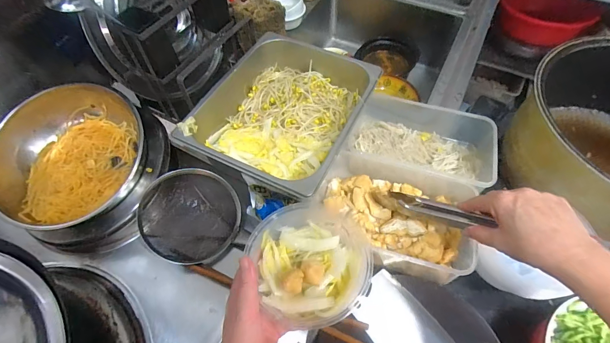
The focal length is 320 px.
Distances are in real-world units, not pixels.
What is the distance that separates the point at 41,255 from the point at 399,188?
2.122 ft

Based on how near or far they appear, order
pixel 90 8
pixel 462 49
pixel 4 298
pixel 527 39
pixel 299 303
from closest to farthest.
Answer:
pixel 299 303
pixel 4 298
pixel 90 8
pixel 462 49
pixel 527 39

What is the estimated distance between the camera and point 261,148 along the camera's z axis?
0.59 m

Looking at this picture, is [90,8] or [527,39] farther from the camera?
[527,39]

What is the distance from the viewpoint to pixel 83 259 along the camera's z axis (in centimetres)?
59.7

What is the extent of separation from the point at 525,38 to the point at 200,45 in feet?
4.35

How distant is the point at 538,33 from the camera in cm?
127.0

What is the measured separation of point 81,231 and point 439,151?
0.68 meters

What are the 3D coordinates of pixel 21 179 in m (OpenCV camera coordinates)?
(-0.528, 0.016, 0.596)

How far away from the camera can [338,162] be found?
0.58 metres

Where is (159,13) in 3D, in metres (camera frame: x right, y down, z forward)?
(-0.272, -0.297, 0.599)

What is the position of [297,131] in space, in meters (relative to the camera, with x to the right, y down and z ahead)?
(-0.013, -0.075, 0.600)

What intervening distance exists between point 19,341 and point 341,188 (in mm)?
472

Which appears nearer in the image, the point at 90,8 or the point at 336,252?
the point at 336,252

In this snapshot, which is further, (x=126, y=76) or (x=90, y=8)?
(x=126, y=76)

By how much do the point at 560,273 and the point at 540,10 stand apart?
4.476 ft

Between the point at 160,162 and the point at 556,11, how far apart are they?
1.49 m

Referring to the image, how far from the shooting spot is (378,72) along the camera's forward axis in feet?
2.01

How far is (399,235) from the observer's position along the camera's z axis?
490 mm

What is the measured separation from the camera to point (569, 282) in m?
0.29

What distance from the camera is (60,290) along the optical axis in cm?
52.3

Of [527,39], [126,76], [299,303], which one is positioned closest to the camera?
[299,303]

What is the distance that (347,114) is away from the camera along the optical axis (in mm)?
617
